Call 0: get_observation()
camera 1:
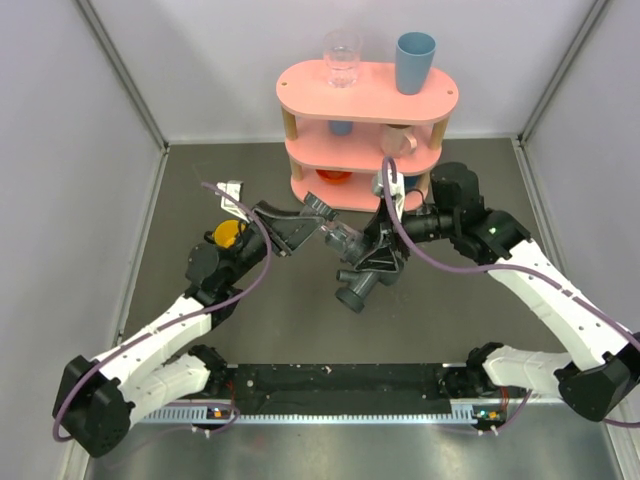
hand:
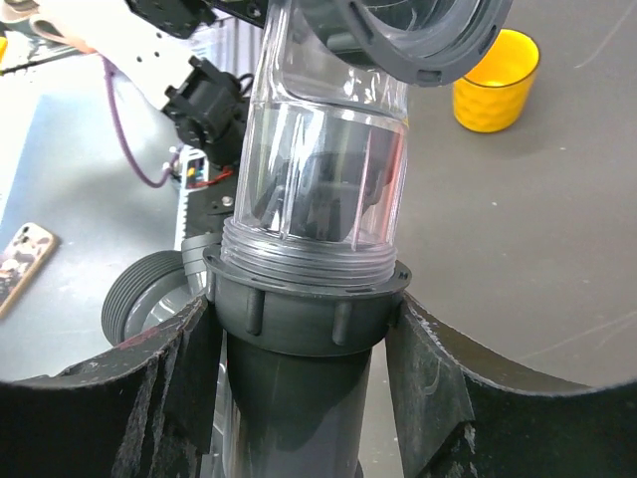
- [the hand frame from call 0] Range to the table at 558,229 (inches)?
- It's about 16.7 inches away.
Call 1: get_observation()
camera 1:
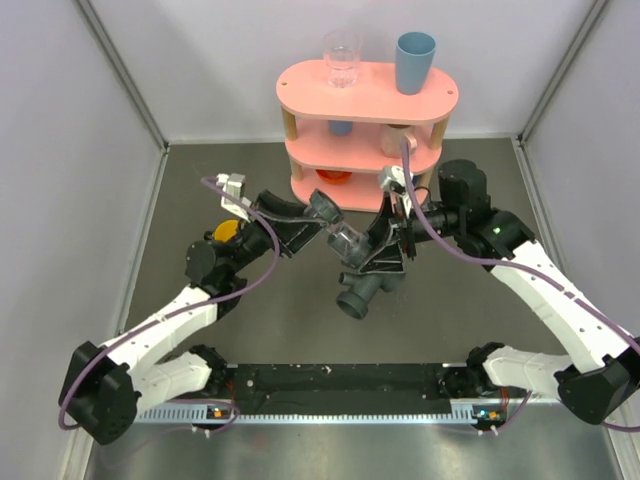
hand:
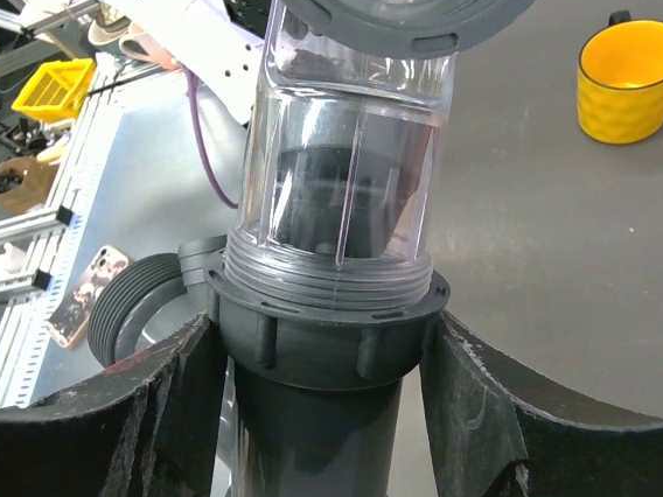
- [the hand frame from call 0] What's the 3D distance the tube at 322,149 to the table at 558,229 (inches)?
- Roughly 16.3 inches in a straight line.
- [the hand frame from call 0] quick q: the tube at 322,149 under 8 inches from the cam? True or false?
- true
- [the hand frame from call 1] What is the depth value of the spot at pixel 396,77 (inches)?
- The spot at pixel 396,77 sits about 4.0 inches away.
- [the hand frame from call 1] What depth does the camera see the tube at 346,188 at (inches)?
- The depth is 4.2 inches.
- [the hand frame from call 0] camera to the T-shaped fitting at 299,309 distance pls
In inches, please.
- Approximately 4.2 inches.
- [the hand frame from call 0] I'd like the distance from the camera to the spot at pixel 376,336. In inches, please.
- The camera is 4.7 inches from the spot at pixel 376,336.
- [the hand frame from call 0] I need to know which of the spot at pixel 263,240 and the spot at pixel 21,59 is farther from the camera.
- That would be the spot at pixel 21,59.
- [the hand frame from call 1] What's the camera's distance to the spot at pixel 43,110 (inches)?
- I'd estimate 98.9 inches.
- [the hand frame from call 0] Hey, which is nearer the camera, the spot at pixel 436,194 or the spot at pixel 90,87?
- It looks like the spot at pixel 436,194 is nearer.
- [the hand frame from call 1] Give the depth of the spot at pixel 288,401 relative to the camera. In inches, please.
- Roughly 4.4 inches from the viewpoint.
